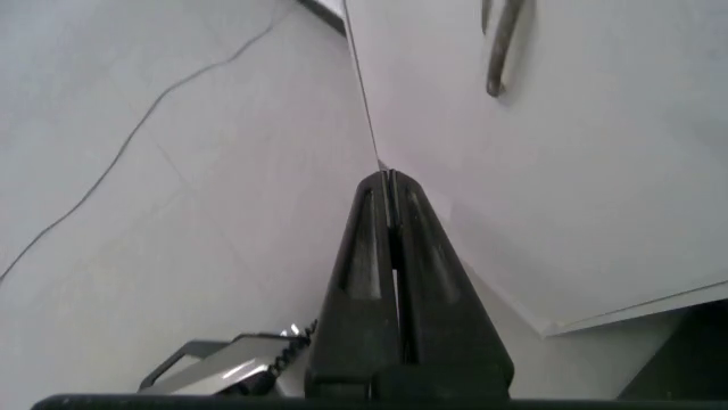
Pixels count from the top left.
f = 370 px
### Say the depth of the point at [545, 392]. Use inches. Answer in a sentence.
The camera sees the point at [545, 392] at a depth of 28.2 inches.

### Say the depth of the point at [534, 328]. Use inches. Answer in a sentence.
The camera sees the point at [534, 328] at a depth of 29.4 inches.

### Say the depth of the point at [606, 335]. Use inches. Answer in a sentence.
The camera sees the point at [606, 335] at a depth of 28.8 inches.

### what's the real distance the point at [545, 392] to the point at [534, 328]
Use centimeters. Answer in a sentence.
Measured in 3D, the distance from the point at [545, 392] to the point at [534, 328] is 11.9 centimeters.

